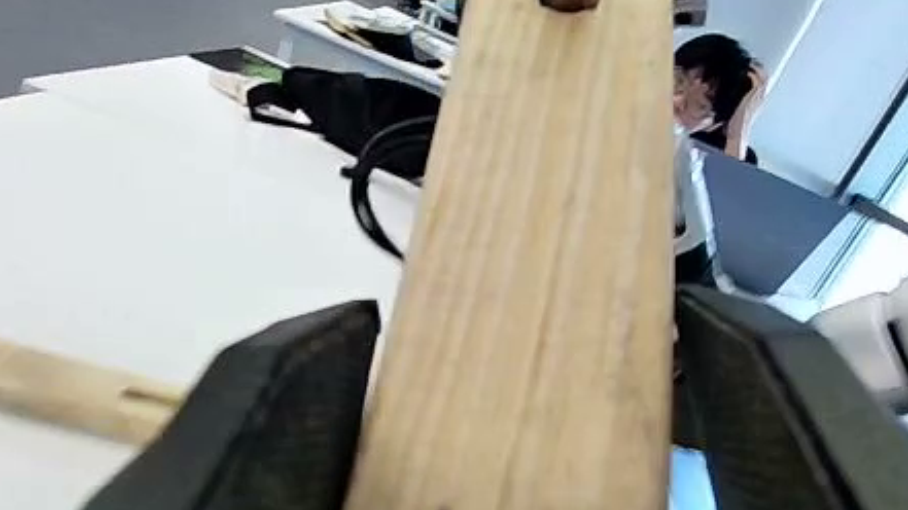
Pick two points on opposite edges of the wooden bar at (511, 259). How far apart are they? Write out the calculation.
Actual size ≈ 4.0 cm
Edges: (410, 242), (670, 286)
Apparent size = sqrt((670 - 410)^2 + (286 - 242)^2) = 264 px
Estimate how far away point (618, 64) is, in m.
0.111
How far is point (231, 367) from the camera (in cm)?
7.0
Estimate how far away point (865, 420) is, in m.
0.061
